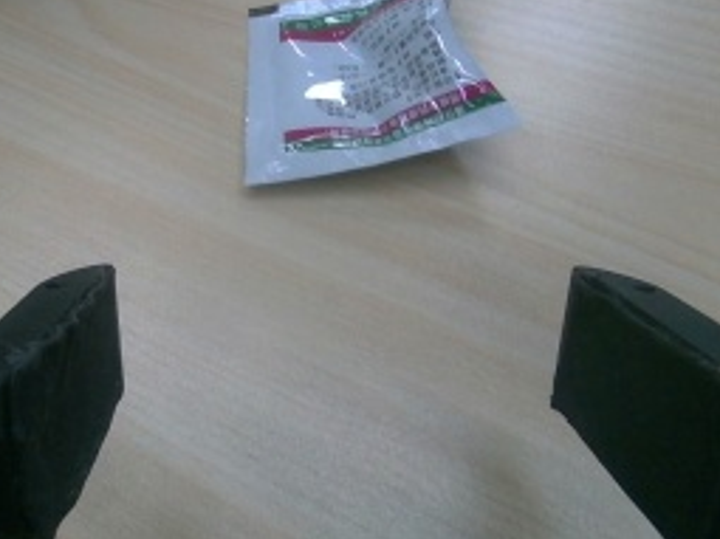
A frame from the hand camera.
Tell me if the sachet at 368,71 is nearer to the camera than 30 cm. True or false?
True
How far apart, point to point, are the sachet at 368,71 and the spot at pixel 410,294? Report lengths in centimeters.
~7.2 cm
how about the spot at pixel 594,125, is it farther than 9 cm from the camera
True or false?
True
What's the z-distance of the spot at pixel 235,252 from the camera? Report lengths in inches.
~5.9 in
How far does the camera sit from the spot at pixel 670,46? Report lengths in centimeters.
~20.0 cm
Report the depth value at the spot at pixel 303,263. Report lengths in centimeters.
~14.9 cm
